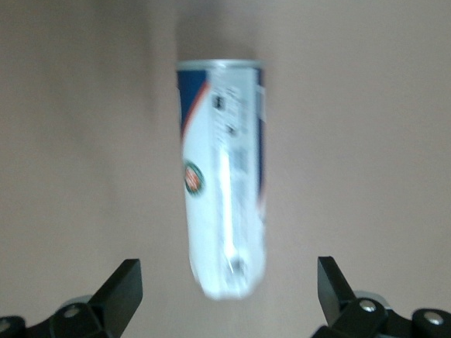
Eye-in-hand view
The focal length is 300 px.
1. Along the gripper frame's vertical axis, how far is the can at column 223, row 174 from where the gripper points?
3 centimetres up
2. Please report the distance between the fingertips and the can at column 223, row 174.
8 centimetres
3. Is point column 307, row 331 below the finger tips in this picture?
yes
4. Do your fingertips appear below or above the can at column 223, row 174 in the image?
below
